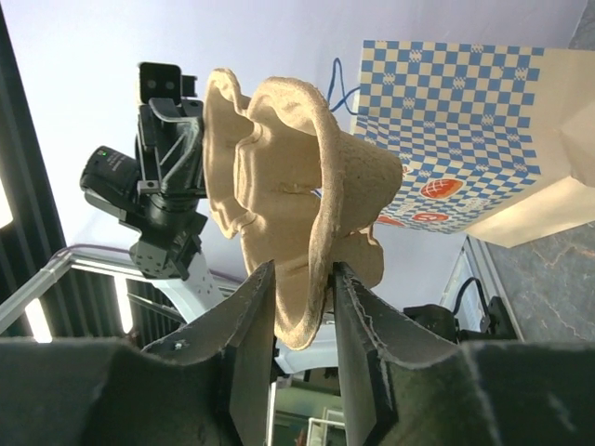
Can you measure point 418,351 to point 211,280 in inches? Approximately 20.2 in.
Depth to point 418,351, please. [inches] Approximately 2.7 in.
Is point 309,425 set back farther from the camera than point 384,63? Yes.
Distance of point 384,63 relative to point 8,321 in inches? Approximately 33.4 in.
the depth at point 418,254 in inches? Approximately 34.0 in.
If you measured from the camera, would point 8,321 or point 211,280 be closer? Point 211,280.
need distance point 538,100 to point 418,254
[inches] Approximately 19.8 in.
